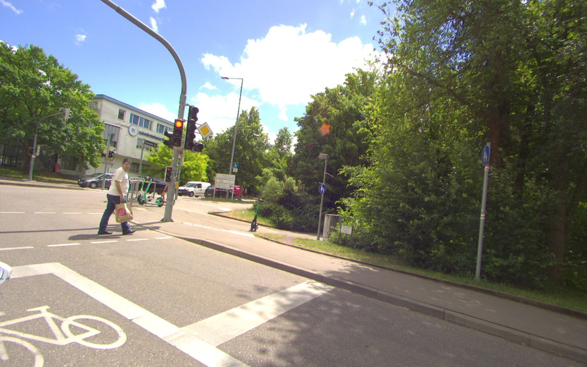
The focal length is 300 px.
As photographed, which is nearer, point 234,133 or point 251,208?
point 251,208

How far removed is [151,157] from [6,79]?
55.1 ft

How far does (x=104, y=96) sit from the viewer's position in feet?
123

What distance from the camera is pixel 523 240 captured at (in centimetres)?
683

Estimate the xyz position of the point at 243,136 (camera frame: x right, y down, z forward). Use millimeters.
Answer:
(-4448, -4631, 26230)

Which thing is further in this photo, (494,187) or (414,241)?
(414,241)

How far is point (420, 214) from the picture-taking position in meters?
7.93

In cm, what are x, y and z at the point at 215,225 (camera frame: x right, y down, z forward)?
(-289, 118, 1096)

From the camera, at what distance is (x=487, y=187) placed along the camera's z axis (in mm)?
6405

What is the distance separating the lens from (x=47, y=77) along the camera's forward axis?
30.3 metres

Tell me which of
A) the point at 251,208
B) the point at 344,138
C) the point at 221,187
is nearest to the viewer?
the point at 251,208

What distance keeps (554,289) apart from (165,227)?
1024 cm

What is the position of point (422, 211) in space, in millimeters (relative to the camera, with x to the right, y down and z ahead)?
(3202, 467, 7559)

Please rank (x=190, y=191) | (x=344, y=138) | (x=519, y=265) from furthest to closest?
(x=190, y=191) > (x=344, y=138) > (x=519, y=265)

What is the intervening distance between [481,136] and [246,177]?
1949 centimetres

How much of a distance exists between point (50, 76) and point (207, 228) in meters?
31.4

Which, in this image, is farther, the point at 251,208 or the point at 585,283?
the point at 251,208

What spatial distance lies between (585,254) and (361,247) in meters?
7.08

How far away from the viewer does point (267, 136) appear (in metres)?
28.5

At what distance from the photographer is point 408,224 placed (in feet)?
26.5

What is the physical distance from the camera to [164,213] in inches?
459

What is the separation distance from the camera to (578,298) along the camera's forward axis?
6947mm

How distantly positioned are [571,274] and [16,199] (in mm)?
17813
